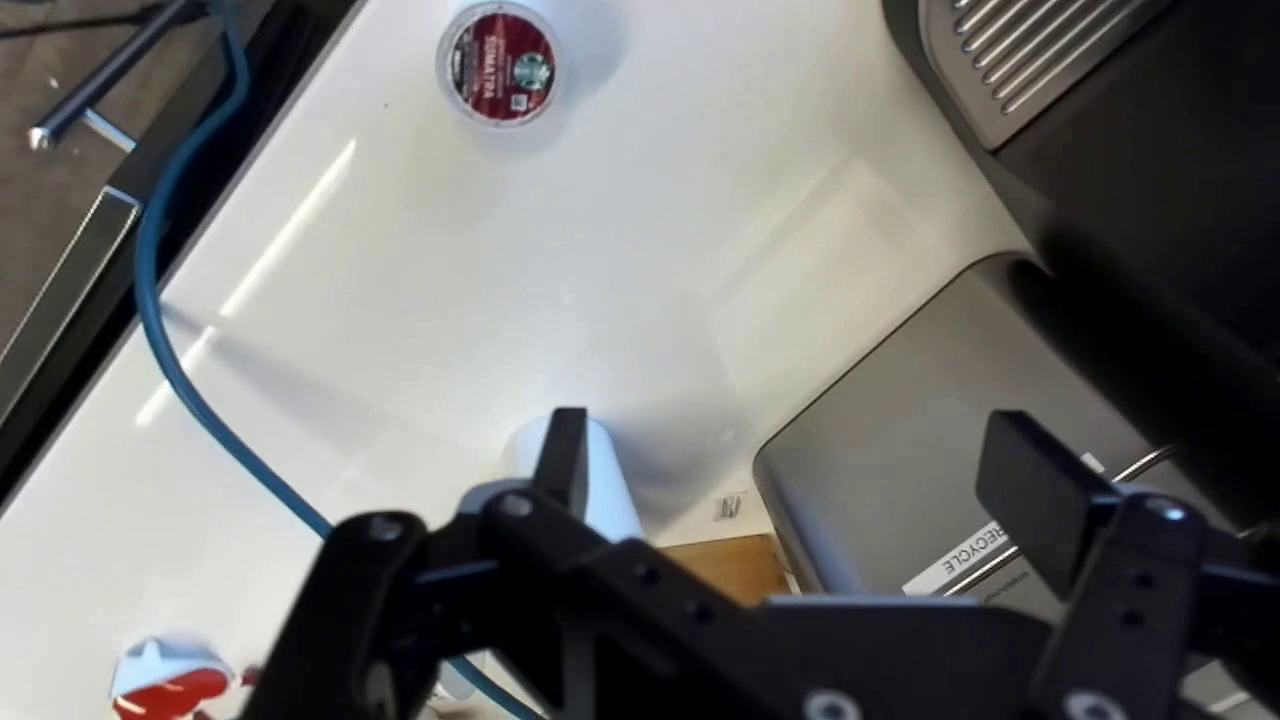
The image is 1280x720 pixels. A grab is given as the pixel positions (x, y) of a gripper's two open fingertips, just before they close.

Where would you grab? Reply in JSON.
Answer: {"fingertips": [[188, 426], [275, 385]]}

